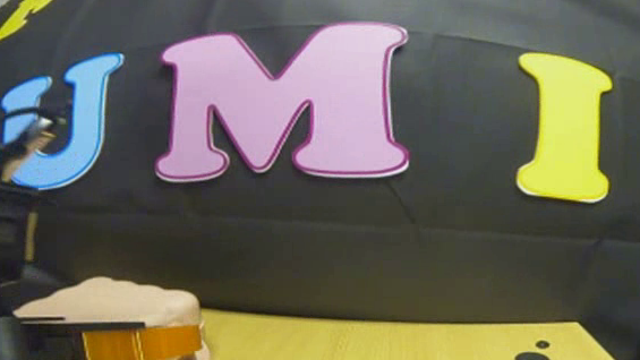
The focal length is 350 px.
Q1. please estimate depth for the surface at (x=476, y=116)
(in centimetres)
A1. 45.7 centimetres

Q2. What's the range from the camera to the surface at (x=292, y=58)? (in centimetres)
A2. 47.1 centimetres

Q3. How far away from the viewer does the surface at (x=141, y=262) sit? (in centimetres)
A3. 57.2 centimetres

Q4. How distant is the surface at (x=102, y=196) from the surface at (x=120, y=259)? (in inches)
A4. 5.9 inches

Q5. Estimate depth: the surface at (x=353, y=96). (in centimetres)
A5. 47.2 centimetres

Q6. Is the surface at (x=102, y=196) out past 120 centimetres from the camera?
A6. no

